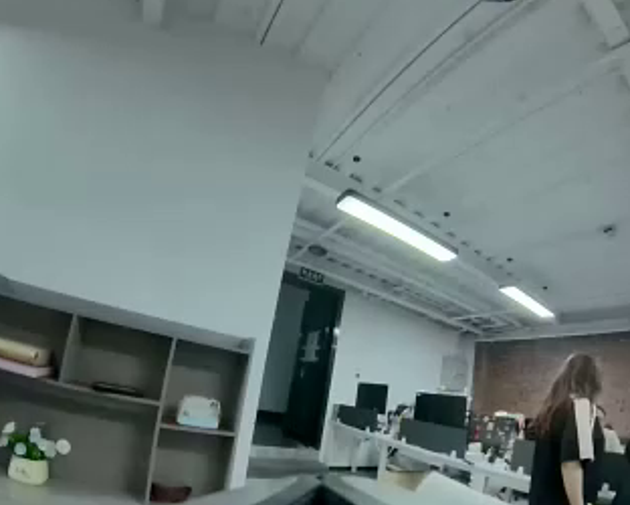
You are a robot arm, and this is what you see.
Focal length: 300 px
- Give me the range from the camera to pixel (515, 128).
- Around 176.6 cm
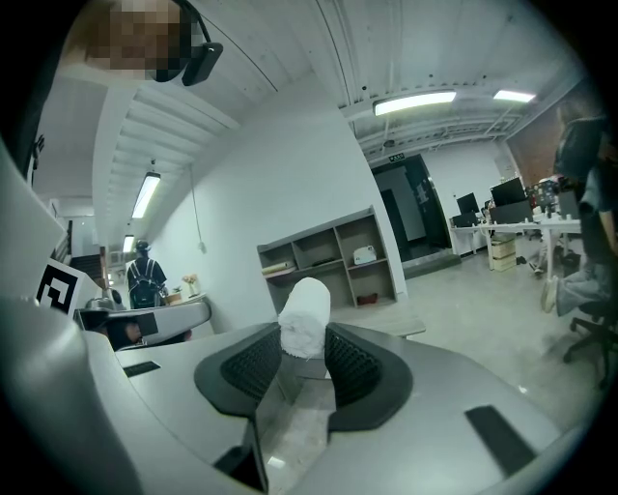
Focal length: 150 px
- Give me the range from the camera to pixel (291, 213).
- Around 105.2 cm
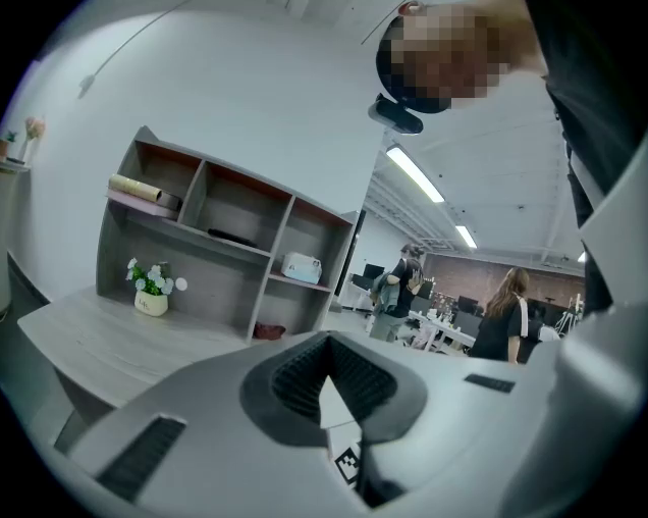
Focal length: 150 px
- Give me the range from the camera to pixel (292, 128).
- Around 51.4 cm
